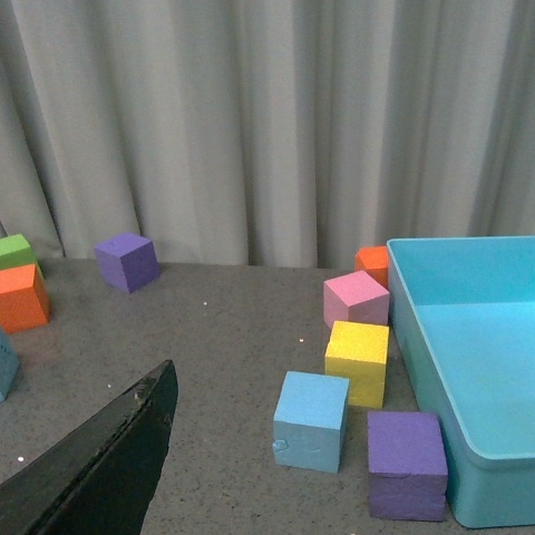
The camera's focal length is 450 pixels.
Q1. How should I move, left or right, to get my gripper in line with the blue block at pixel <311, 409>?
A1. left

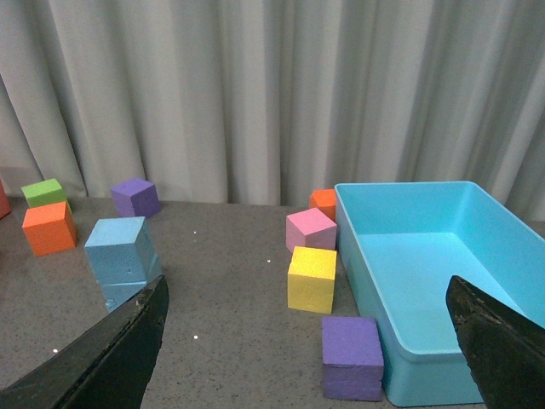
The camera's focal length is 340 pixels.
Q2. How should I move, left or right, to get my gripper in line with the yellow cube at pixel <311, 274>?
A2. right

